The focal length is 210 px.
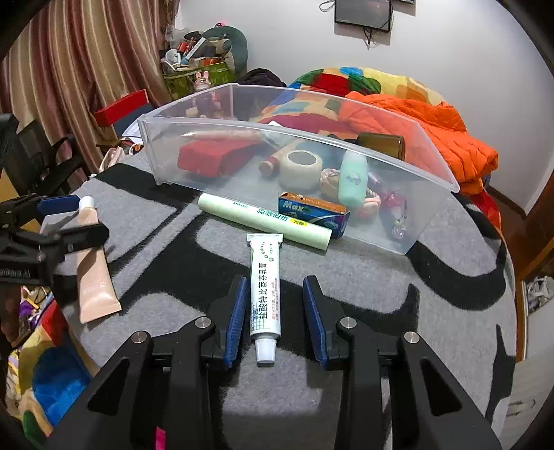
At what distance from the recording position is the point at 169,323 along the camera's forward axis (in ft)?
0.35

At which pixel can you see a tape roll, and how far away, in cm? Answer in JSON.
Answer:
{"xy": [300, 168], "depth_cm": 13.2}

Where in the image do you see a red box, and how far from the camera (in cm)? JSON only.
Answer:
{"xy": [208, 158], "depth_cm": 15.6}

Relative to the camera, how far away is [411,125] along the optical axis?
19.0cm

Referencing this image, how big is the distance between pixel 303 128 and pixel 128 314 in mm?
277

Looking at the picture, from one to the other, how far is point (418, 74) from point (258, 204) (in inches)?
68.10

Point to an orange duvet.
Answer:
(450, 138)

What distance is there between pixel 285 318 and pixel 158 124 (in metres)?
0.18

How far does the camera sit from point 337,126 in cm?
23.7

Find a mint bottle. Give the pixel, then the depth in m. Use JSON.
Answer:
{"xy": [353, 180], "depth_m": 0.123}

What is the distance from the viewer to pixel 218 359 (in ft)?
0.20

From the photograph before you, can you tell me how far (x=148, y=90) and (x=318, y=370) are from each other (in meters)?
2.02

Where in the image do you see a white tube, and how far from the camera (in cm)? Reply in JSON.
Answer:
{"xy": [265, 287], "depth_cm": 11.2}

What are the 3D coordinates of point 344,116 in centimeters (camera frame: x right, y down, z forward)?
(8.8, -13.7, 22.4)

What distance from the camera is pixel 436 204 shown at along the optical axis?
106 mm

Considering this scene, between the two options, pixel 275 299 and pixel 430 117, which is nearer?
pixel 275 299

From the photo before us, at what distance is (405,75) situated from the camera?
102.4cm

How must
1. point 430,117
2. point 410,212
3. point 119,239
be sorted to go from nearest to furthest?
point 410,212
point 119,239
point 430,117

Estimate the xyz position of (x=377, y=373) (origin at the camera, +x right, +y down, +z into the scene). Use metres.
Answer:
(0.032, 0.044, 0.049)

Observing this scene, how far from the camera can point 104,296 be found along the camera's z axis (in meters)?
0.10

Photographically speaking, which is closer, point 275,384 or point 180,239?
point 275,384

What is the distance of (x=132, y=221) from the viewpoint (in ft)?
0.54

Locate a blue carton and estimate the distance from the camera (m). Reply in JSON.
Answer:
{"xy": [312, 209], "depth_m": 0.144}
